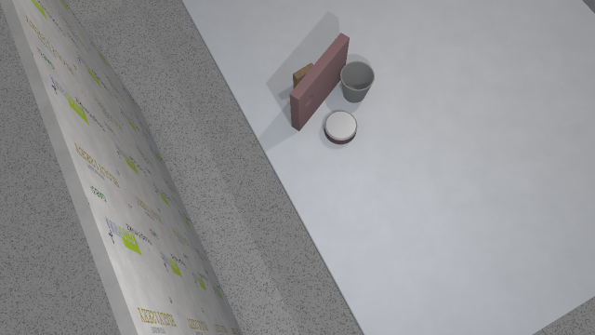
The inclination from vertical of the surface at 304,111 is 0 deg.
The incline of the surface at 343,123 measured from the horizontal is 0 deg.
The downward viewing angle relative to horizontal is 69 deg.
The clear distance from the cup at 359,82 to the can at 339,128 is 1.7 inches.
